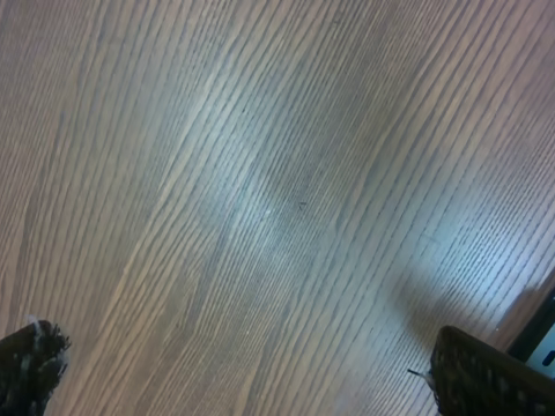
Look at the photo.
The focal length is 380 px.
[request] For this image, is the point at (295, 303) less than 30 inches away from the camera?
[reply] yes
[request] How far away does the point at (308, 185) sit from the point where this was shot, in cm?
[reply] I'd estimate 35.2 centimeters.
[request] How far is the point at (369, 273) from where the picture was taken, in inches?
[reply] It's 14.3 inches away.
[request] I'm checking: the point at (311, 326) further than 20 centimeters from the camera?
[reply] yes
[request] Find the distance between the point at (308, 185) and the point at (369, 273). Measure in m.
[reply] Estimated: 0.102 meters.
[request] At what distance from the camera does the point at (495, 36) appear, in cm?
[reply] The depth is 32.3 centimeters.
